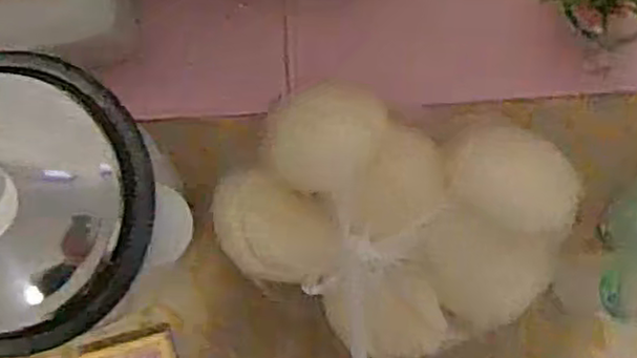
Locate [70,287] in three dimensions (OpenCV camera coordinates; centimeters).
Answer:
(-18.5, 8.1, 52.6)

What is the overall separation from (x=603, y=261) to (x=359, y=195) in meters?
0.253

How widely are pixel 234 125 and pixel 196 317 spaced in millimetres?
196

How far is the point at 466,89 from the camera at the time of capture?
2.369 feet

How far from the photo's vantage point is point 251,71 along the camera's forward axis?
0.748 meters

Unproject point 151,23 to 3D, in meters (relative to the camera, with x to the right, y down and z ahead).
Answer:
(-0.168, -0.155, 0.726)

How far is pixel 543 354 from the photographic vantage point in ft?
2.333

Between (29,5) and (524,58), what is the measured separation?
478 millimetres

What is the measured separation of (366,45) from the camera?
74.8 cm

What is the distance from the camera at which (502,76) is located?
72.2 centimetres

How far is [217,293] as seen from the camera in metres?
0.708

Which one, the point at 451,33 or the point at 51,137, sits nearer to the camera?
the point at 51,137

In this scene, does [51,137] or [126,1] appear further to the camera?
[126,1]

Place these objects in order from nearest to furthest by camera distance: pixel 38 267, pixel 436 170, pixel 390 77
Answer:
pixel 38 267
pixel 436 170
pixel 390 77

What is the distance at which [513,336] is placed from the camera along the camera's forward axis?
2.293ft

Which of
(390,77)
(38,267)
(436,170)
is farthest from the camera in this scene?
(390,77)

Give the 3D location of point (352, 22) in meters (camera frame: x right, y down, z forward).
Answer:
(0.034, -0.160, 0.752)

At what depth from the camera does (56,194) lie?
1.940 feet

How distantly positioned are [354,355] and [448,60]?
30.6 cm

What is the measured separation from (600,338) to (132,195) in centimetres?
47.9

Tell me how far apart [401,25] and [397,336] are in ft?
1.022

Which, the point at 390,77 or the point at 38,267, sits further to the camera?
the point at 390,77

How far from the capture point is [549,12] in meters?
0.715
